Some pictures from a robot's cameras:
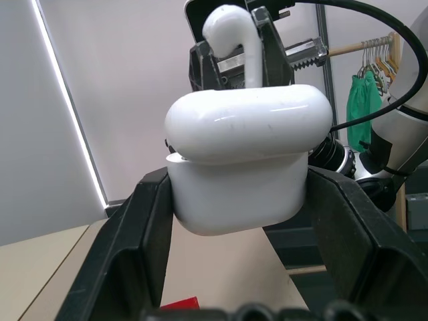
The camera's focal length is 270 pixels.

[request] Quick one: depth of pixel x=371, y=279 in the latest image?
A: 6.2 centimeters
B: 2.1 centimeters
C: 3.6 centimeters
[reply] A
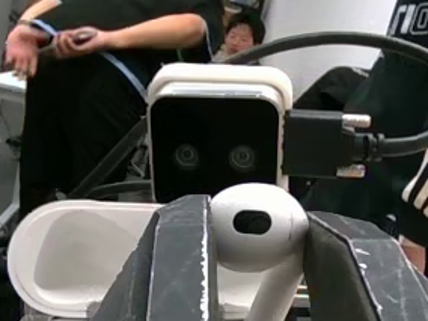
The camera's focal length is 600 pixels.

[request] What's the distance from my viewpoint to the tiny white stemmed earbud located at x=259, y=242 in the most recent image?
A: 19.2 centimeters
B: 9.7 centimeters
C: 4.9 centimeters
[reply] B
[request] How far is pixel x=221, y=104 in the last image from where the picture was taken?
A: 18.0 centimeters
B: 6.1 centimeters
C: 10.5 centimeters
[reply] A
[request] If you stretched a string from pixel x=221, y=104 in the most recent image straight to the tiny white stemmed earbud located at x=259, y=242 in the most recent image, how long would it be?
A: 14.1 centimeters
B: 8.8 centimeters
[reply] B
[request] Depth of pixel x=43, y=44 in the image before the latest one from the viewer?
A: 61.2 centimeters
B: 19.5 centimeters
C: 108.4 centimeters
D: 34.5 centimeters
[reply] C
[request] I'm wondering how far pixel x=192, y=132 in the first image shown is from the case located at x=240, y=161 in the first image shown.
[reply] 1.8 centimeters
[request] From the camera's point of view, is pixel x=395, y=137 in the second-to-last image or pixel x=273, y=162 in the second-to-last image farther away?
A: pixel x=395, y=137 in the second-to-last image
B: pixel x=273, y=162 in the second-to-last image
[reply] A
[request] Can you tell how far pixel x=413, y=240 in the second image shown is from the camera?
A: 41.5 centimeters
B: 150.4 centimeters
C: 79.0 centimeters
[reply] C
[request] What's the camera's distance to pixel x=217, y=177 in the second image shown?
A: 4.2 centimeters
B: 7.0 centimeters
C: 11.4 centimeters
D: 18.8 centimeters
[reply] D
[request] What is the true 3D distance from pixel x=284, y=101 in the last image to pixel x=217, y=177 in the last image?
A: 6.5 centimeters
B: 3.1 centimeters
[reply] B
